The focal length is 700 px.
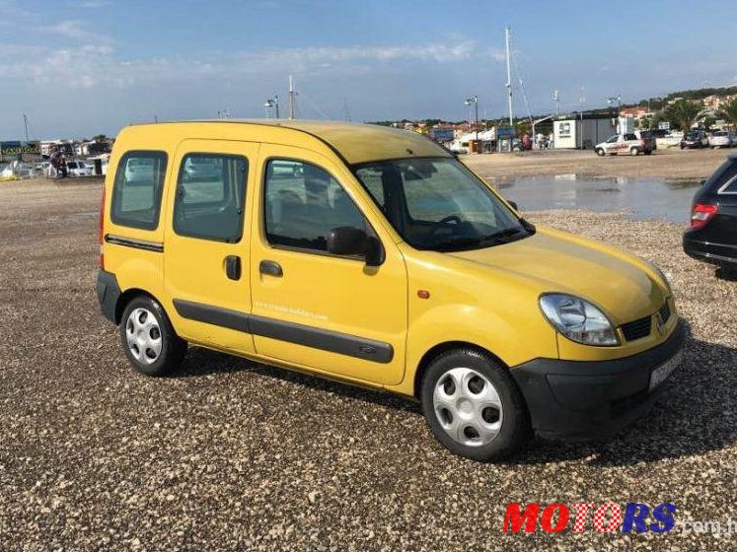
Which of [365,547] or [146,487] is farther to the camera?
[146,487]

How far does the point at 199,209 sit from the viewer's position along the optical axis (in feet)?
16.8

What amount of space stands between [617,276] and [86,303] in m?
6.65

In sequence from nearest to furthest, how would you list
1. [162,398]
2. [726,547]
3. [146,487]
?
[726,547] < [146,487] < [162,398]

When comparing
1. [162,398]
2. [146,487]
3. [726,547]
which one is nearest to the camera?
[726,547]

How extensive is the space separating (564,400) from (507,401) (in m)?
0.31

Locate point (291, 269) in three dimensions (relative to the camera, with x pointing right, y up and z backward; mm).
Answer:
(-501, 42, -4555)

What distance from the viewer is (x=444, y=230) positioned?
4473 millimetres

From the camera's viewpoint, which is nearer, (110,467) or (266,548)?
(266,548)

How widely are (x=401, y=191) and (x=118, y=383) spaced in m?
2.80

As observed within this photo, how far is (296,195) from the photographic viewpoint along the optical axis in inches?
183

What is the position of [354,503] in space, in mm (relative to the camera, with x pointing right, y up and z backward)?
(-72, -1188, -3660)

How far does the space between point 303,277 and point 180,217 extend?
1.30 m

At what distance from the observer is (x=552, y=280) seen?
3881 mm

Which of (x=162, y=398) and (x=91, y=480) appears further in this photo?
(x=162, y=398)

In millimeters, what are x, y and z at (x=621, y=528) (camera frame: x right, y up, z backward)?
(1216, -1218, -3383)

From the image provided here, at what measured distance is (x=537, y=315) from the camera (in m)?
3.70

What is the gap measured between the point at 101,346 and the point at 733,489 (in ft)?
17.6

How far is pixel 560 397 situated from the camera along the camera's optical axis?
3.66 metres

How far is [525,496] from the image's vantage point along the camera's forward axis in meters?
3.67

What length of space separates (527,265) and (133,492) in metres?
2.55

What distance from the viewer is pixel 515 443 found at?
3.87 m

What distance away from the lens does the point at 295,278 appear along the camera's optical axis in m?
4.54
